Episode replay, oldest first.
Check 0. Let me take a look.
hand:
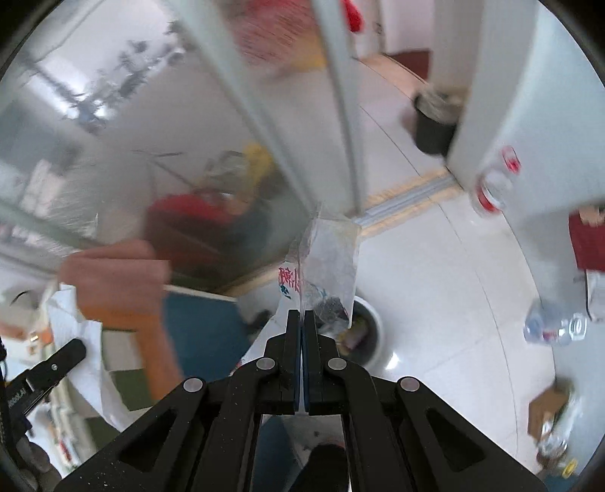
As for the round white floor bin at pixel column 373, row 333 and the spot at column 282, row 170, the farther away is the round white floor bin at pixel column 373, row 333.
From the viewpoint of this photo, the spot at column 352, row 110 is 40.9 centimetres away.
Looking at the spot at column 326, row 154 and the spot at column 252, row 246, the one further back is the spot at column 252, row 246.
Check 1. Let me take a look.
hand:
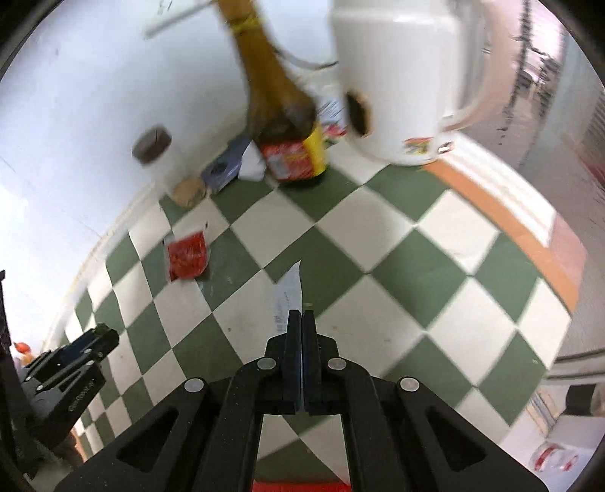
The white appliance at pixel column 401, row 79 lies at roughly 13.8 centimetres from the camera.
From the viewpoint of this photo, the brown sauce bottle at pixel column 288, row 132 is 19.7 centimetres away.
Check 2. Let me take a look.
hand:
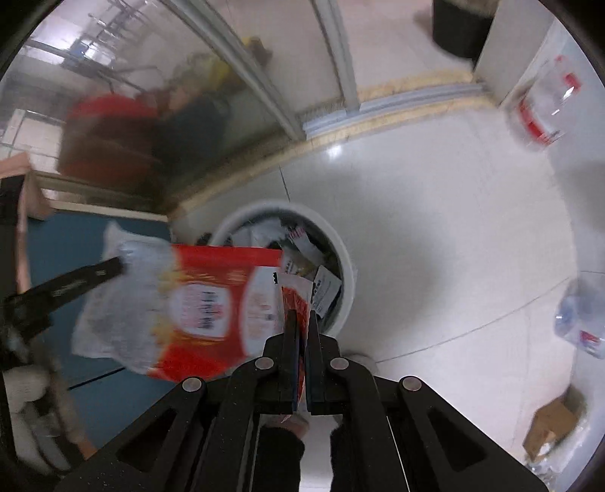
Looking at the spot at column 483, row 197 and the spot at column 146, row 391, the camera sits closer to the spot at column 146, row 391.
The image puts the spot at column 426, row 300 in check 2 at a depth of 51.5 centimetres.
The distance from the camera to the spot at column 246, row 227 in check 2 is 35.1 centimetres.
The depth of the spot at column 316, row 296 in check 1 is 21.1 centimetres.
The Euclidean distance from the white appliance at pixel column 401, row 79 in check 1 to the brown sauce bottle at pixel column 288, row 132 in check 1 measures 11.6 centimetres.
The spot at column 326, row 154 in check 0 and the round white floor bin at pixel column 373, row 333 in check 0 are 50.3 centimetres apart.
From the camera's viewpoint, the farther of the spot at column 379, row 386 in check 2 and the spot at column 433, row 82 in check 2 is the spot at column 433, row 82 in check 2.
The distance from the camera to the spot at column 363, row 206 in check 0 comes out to 86.0 centimetres.
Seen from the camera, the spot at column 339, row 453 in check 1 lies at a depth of 14.9 centimetres.
